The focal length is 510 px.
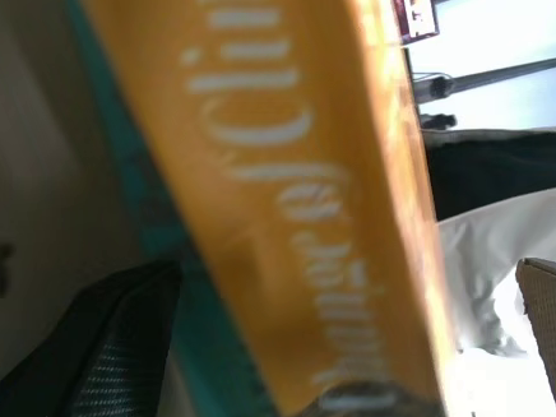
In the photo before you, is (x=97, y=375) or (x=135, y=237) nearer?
(x=97, y=375)

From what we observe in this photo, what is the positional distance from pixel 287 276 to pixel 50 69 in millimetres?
49

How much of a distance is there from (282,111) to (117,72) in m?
0.023

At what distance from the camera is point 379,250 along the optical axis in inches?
2.81

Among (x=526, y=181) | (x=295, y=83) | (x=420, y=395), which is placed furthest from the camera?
(x=526, y=181)

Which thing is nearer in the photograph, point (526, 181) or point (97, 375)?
point (97, 375)

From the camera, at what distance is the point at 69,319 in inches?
2.83

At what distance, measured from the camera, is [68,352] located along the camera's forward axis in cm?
6.6

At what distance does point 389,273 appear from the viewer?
7.3cm

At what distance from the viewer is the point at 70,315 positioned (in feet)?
0.238

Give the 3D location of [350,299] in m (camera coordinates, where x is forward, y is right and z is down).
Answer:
(0.074, 0.011, 0.014)

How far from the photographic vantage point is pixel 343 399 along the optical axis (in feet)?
0.274

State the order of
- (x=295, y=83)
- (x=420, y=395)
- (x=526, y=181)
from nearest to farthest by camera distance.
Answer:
(x=295, y=83) → (x=420, y=395) → (x=526, y=181)

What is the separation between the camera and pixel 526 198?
2.794 feet

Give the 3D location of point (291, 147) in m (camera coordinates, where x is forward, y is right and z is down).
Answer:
(0.064, 0.002, -0.008)

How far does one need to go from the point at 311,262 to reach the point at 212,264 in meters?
0.016

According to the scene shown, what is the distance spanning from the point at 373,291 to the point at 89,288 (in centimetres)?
4.3

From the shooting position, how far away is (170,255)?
9.3cm

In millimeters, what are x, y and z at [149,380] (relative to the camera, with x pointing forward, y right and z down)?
(80, -21, 28)

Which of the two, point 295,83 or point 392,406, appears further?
point 392,406

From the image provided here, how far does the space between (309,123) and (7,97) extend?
4.6 cm

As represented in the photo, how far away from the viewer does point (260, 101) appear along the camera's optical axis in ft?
0.205

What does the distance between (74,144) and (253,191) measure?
0.110 feet
